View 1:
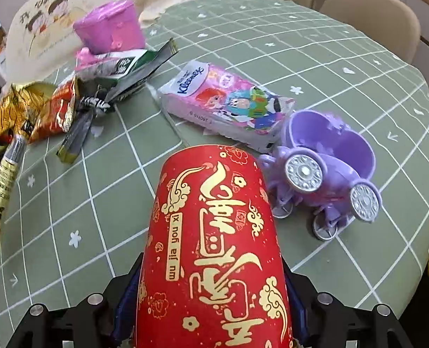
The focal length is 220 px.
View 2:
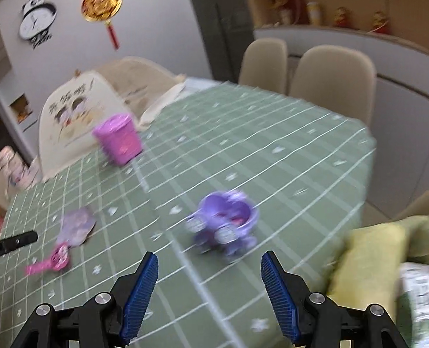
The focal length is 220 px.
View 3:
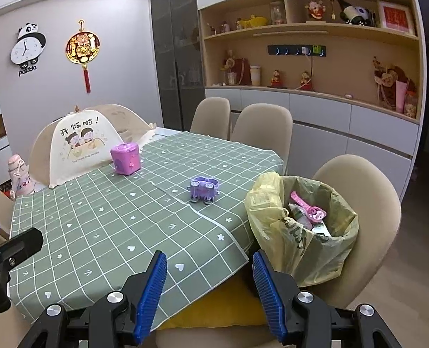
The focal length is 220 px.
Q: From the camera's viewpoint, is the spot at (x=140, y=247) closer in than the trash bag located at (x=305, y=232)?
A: no
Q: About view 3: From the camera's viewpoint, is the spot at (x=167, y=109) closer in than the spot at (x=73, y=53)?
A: no
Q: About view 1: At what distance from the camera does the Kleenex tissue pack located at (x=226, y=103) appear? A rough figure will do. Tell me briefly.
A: Roughly 178 millimetres from the viewpoint.
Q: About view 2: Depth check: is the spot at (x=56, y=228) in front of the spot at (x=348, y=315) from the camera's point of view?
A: no
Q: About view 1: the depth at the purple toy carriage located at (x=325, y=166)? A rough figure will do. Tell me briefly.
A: Approximately 91 millimetres.
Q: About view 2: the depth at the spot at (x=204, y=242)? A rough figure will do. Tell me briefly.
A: Close to 229 millimetres.
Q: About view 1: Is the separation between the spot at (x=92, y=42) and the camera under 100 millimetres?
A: no
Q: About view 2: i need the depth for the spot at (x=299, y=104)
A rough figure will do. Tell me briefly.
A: About 498 millimetres from the camera.
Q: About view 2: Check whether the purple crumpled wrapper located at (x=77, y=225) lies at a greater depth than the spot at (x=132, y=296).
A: yes
